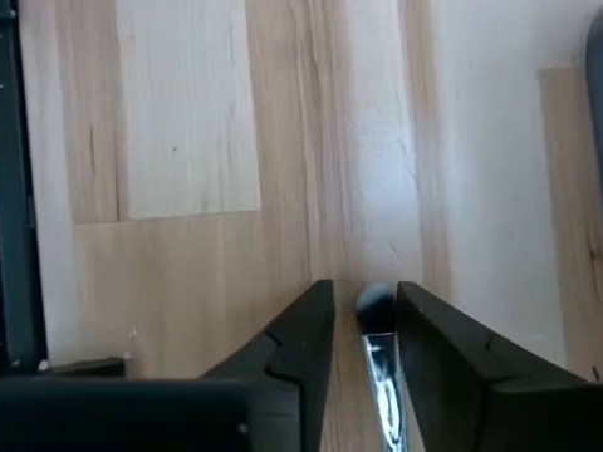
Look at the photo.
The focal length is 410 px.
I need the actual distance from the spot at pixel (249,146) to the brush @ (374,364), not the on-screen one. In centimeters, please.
~6.5 cm

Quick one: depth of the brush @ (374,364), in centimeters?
~10.5 cm

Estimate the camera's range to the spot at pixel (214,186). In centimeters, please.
~10.1 cm

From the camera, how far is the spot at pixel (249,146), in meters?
~0.102 m

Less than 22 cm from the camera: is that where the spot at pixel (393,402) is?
yep

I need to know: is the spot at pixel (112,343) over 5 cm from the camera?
yep

